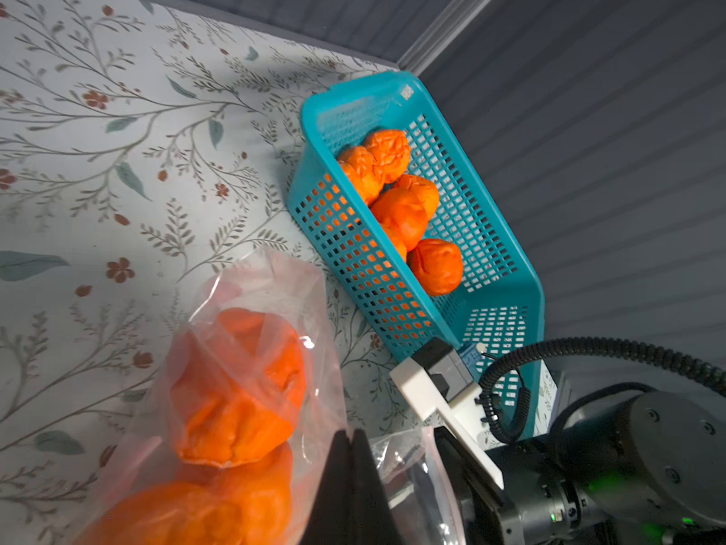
**Not the pixel distance, the real one: how far is pixel (319, 27) from pixel (551, 170)? Answer in a sentence.**
It's about 48.6 centimetres.

**From the camera's point of view, is pixel (626, 404) or pixel (551, 170) farther away? Answer in a sentence.**
Pixel (551, 170) sits farther back.

**Compute the depth of pixel (257, 44) in camera coordinates. Tell me briefly.**
Maybe 37.5 centimetres.

